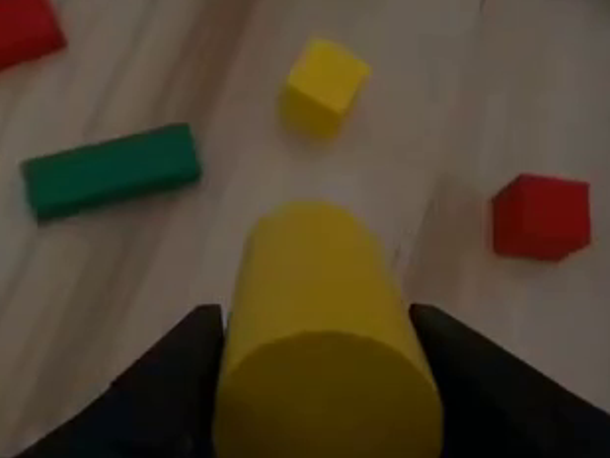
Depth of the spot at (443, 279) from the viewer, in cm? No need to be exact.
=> 29 centimeters
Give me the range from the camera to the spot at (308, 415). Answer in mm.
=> 77 millimeters
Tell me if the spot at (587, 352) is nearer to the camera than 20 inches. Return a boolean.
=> true
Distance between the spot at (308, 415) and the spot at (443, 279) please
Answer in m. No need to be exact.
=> 0.22 meters
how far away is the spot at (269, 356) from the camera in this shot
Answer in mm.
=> 75 millimeters
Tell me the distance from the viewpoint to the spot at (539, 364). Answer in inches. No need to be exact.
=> 11 inches
